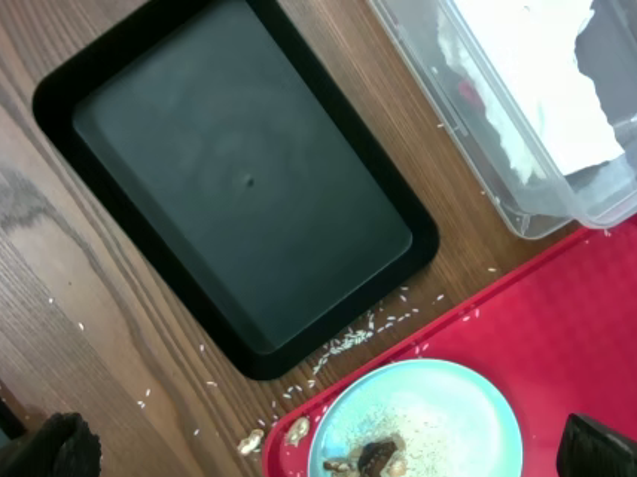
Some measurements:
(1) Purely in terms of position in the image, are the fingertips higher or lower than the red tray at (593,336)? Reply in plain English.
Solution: The fingertips are lower in the image.
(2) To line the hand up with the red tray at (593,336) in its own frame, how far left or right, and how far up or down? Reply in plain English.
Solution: You'd move 239 mm to the right and 174 mm down.
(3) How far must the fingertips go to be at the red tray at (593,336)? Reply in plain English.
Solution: I'd put it at 415 mm.
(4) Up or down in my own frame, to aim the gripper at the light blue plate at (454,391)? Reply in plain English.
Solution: The gripper should go down.
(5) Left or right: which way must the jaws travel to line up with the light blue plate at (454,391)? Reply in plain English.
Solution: Right, no doubt.
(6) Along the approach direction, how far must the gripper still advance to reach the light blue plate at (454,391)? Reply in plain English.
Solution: 260 mm ahead.
